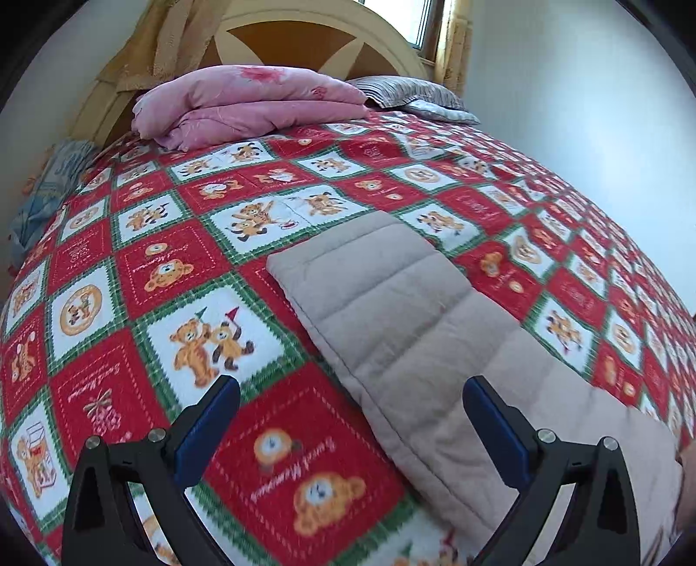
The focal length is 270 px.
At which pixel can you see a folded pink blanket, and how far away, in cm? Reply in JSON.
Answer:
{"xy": [244, 108], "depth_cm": 39.1}

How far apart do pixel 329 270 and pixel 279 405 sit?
101 mm

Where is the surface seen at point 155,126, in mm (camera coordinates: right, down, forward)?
(-385, -341, 338)

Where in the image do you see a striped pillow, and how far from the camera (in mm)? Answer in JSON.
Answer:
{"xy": [413, 93], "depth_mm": 844}

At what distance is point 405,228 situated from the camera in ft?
0.793

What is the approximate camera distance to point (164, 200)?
25.0 cm

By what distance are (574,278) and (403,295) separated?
0.977 feet

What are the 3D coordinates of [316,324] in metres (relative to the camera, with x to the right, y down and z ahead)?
(-0.022, 0.014, 0.167)

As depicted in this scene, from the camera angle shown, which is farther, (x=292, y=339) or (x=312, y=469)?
(x=292, y=339)

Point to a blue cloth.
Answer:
(47, 186)

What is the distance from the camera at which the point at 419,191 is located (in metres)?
0.345

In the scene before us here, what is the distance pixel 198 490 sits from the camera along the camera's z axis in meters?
0.098

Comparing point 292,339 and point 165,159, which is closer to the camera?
point 292,339

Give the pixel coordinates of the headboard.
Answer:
(313, 26)

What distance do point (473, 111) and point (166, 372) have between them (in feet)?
7.185

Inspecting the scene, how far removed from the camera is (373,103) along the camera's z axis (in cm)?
77.9

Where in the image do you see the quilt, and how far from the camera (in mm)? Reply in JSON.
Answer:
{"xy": [152, 270], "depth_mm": 181}

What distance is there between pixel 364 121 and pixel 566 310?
0.659 m

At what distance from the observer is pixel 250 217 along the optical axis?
247mm

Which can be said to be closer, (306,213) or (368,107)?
(306,213)

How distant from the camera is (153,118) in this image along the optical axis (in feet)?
1.058

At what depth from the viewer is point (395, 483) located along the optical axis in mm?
121
